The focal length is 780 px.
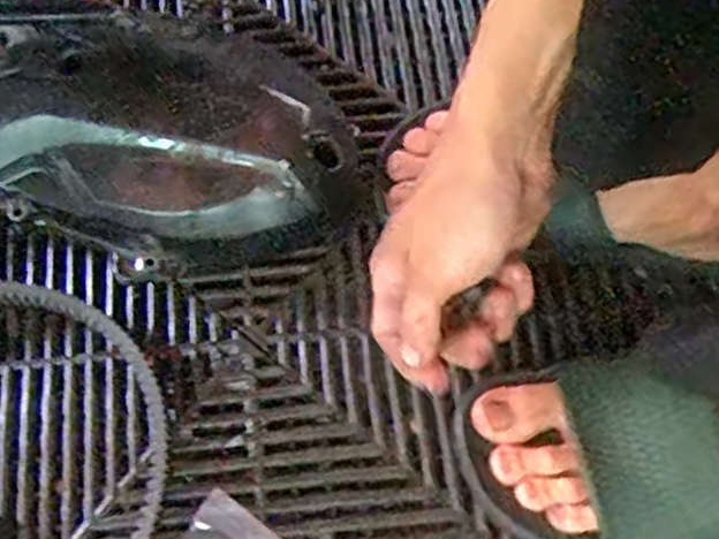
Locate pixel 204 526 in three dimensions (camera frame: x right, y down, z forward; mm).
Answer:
(-90, 150, 448)

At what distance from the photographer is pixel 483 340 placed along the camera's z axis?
407 millimetres

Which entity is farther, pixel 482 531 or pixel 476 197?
pixel 482 531

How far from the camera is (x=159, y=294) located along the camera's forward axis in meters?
0.493

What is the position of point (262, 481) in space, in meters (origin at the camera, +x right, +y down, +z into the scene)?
(-0.059, 0.127, 0.465)

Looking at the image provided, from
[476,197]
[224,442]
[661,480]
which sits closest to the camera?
[476,197]

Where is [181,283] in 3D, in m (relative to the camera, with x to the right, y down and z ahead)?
(-0.115, 0.009, 0.492)

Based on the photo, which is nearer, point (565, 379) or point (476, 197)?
point (476, 197)

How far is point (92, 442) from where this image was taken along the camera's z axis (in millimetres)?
467

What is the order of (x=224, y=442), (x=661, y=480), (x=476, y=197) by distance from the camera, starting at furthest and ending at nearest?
(x=224, y=442) > (x=661, y=480) > (x=476, y=197)

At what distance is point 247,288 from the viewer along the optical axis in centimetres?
50.7

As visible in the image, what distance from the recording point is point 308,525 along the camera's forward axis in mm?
461

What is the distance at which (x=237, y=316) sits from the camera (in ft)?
1.634

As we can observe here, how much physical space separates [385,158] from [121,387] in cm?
23.1

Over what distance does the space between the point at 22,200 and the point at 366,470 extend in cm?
27.5

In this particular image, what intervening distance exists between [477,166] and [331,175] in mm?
131

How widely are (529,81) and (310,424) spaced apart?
242 mm

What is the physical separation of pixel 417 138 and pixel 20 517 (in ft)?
1.137

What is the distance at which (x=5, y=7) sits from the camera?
1.531ft

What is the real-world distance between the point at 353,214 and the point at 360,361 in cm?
9.7

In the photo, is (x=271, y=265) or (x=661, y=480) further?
(x=271, y=265)

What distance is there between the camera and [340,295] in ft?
1.683

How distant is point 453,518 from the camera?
1.534 ft
